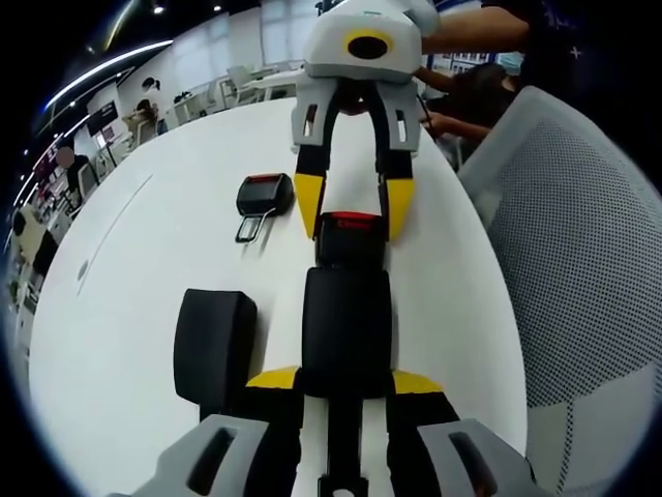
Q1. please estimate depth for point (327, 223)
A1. Its depth is about 16.0 centimeters.

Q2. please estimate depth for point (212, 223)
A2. Its depth is about 20.1 centimeters.

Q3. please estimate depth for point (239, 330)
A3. Its depth is about 11.5 centimeters.

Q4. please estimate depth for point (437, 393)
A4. Its depth is about 7.4 centimeters.

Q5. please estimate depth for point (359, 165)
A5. Its depth is about 25.7 centimeters.

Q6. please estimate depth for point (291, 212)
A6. Its depth is about 20.6 centimeters.

